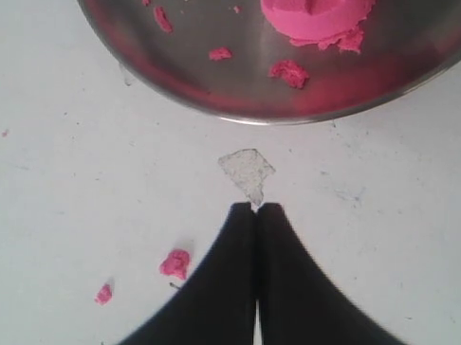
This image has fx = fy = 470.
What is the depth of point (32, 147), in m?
0.28
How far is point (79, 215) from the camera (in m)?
0.27
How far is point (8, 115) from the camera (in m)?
0.29
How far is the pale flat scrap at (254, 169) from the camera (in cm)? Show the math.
Physical size ≈ 2.2 cm
Edges: (235, 186), (266, 159)
Apparent size = √((266 - 235)² + (186 - 159)²) = 41 px
Depth = focal length · physical size / apparent size = 470 · 2.2 / 41 = 25.2 cm
